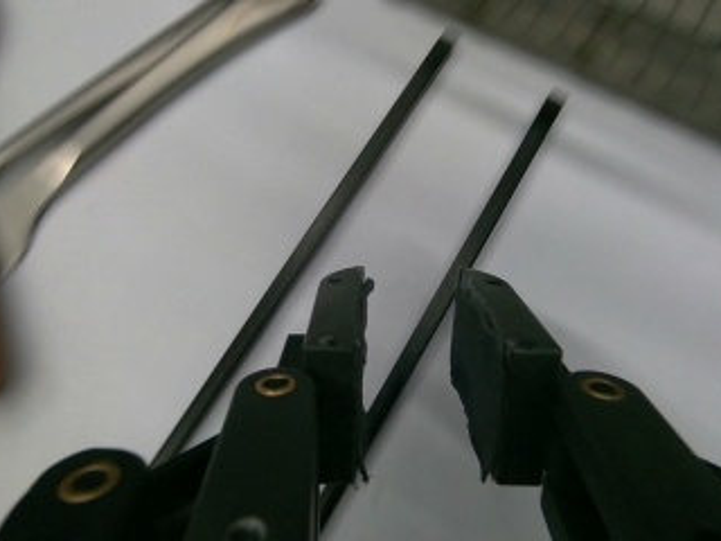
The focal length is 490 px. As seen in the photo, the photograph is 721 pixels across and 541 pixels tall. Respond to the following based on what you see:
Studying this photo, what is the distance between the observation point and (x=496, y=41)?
0.567 ft

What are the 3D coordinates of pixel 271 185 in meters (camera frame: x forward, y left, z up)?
(0.156, 0.028, 0.027)

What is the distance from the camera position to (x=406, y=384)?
13.4 cm

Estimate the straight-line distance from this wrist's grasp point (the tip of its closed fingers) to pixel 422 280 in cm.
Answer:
3.4

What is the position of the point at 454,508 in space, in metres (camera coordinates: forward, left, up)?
(0.123, -0.023, -0.060)

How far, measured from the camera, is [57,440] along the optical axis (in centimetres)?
12.9

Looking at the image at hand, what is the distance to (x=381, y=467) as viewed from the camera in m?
0.126

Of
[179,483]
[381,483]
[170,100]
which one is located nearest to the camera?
[179,483]

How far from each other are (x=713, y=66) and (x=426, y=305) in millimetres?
106

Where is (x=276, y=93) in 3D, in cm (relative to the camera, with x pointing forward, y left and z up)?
(16.9, 2.9, 6.1)

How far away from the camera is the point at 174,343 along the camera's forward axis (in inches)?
5.44

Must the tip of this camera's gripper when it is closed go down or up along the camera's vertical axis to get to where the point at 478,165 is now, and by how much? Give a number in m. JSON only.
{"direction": "up", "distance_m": 0.041}

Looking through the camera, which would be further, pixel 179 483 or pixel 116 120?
pixel 116 120

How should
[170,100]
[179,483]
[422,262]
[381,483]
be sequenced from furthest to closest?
1. [170,100]
2. [422,262]
3. [381,483]
4. [179,483]

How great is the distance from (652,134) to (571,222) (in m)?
0.045

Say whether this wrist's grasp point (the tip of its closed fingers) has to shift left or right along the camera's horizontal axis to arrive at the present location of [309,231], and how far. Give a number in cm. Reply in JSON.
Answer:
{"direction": "left", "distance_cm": 2.4}

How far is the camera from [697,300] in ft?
0.469

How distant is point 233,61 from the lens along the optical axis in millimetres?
174

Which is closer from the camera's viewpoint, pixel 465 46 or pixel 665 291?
pixel 665 291

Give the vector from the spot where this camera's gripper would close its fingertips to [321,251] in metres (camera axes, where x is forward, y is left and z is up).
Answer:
(0.036, 0.021, 0.012)

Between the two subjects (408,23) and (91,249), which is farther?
(408,23)

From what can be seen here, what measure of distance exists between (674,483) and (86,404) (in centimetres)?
13.6

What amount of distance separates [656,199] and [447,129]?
0.229 feet

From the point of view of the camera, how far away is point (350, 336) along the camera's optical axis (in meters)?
0.075

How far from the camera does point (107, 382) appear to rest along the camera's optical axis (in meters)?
0.135

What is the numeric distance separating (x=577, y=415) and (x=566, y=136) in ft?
0.410

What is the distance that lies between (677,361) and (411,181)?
0.304 feet
